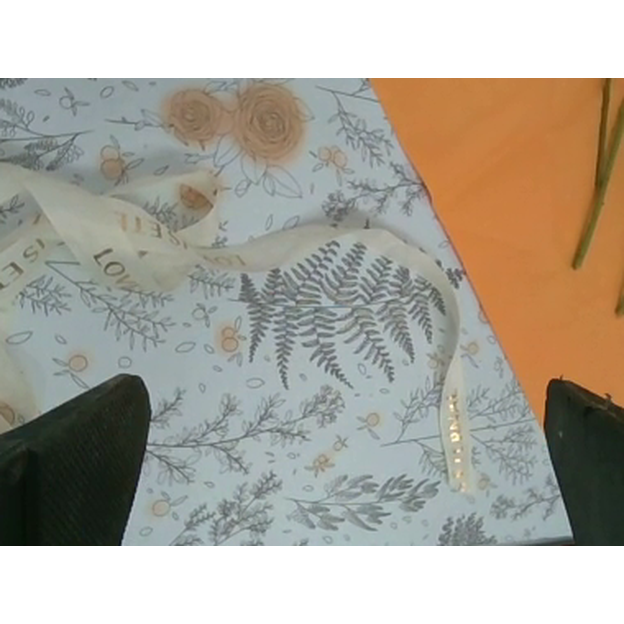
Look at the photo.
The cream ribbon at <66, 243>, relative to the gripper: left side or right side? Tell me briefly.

The cream ribbon at <66, 243>? left.

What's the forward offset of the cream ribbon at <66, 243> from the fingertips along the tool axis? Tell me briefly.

5 inches forward.

